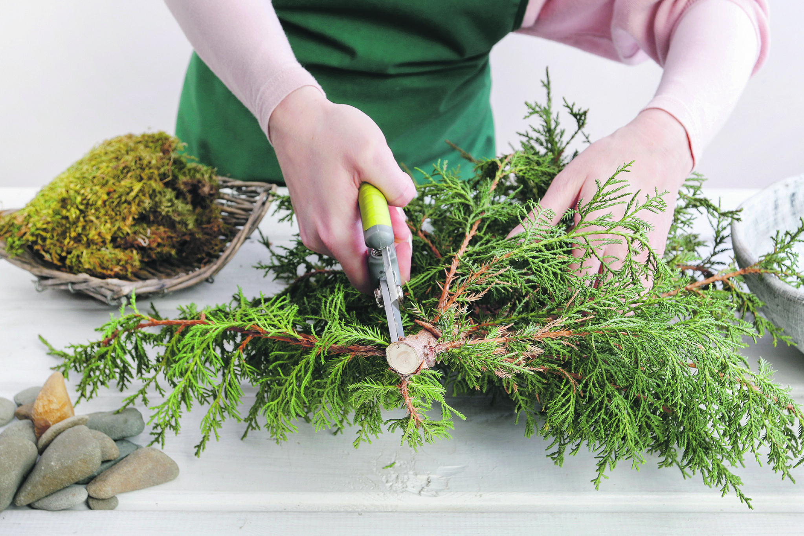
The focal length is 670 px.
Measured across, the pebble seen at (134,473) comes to 1.2 in.
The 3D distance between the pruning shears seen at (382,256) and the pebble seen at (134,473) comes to 11.1 in.
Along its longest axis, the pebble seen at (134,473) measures 3.1 in.
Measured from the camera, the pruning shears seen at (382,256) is 21.6 in away.
